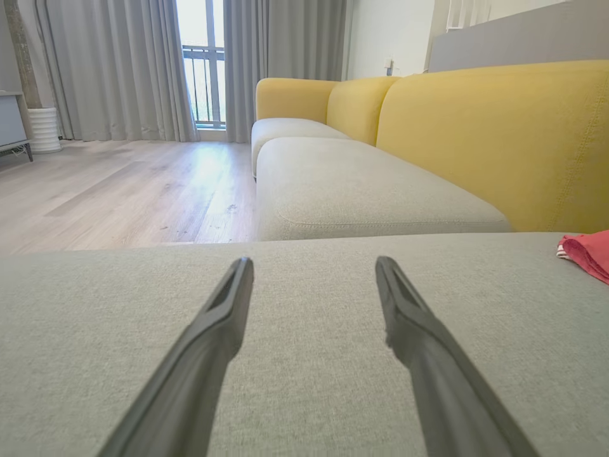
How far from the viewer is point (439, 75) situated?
1157mm

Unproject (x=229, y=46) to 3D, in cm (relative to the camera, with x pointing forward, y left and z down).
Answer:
(321.2, 75.7, -185.8)

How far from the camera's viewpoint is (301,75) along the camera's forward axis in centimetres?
338.7

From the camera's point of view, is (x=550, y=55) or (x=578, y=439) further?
(x=550, y=55)

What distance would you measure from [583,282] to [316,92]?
256.0cm

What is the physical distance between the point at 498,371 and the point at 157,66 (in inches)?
150.80

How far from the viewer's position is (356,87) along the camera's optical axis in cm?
193.7

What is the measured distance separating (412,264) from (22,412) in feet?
1.152

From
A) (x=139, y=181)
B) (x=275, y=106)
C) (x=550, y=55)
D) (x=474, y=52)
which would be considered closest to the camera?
(x=550, y=55)

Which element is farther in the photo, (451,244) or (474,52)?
(474,52)

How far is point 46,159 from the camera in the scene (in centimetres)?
243.3

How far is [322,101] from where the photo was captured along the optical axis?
2615 mm

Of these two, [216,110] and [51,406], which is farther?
[216,110]

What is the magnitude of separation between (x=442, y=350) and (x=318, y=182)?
0.707m

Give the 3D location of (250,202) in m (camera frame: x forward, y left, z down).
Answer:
(1.705, 0.294, -0.139)

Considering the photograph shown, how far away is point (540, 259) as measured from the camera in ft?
1.271

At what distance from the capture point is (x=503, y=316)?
0.267 m

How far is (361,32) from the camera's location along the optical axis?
9.072ft

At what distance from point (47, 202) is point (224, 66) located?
235.2 cm

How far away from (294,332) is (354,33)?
3.396 meters

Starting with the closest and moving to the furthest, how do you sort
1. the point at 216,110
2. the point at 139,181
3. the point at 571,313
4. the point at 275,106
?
the point at 571,313 → the point at 139,181 → the point at 275,106 → the point at 216,110

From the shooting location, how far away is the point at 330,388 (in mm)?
198

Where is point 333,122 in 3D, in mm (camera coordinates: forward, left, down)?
(2447, -227, -830)
